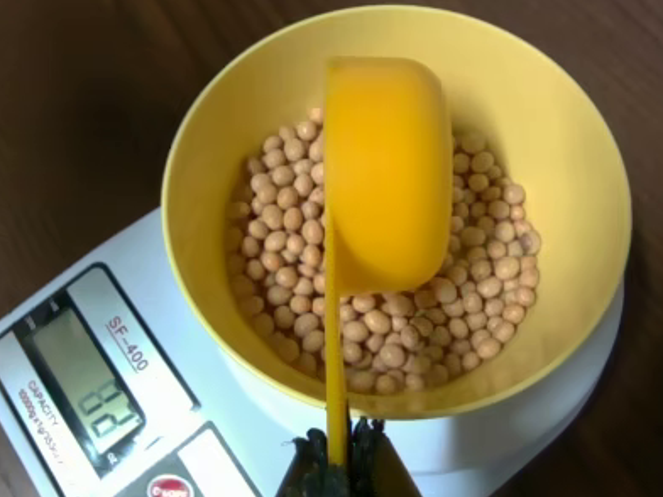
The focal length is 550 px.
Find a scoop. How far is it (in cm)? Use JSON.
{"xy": [388, 114], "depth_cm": 12.6}
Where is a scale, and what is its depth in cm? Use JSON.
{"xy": [151, 431], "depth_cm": 18.3}
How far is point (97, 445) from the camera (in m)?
0.18
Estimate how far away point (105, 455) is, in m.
0.18
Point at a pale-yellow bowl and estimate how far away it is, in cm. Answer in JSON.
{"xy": [515, 97], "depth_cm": 16.1}
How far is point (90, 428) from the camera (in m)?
0.19
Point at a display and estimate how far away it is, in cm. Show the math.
Pixel: (98, 398)
Edges: (62, 393), (108, 367)
Apparent span = sqrt((108 - 62)**2 + (393 - 367)**2) = 53 px
Real span ~ 1.8 cm
Depth = focal length * real span / apparent span = 550 * 1.8 / 53 = 18.7 cm
